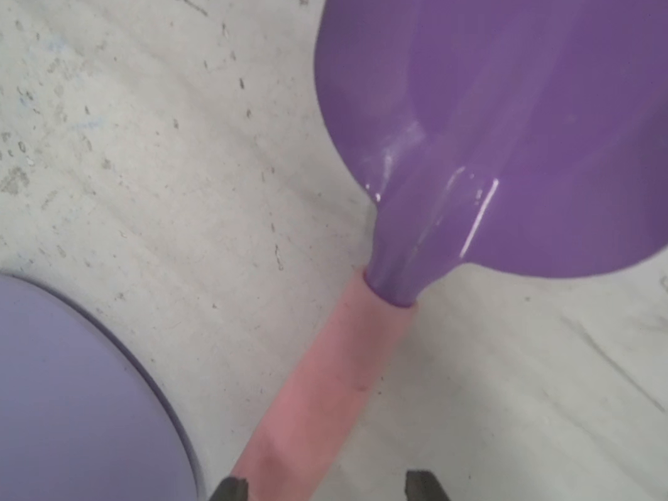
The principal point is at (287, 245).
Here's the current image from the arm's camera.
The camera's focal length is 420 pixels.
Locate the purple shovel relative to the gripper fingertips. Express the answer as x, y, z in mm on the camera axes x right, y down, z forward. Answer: (49, -79, -24)
